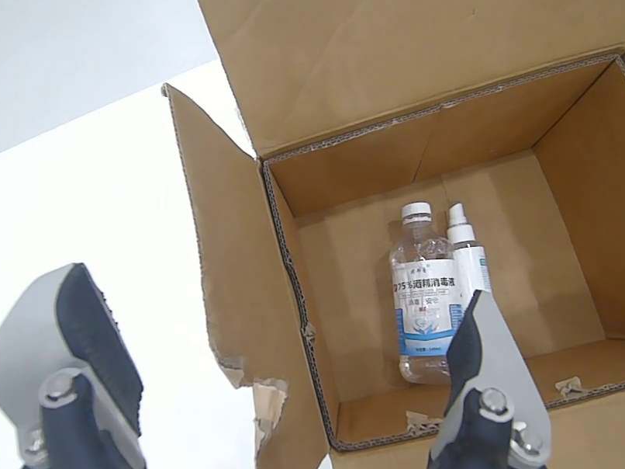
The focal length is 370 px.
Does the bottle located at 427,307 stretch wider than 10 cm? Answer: No.
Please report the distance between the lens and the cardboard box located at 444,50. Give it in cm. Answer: From the viewpoint of this photo, the cardboard box located at 444,50 is 26.1 cm away.
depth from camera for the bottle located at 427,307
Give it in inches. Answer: Relative to the camera, the bottle located at 427,307 sits at a depth of 13.9 in.
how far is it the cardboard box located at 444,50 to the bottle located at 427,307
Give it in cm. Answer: The estimated distance from the bottle located at 427,307 to the cardboard box located at 444,50 is 21.4 cm.
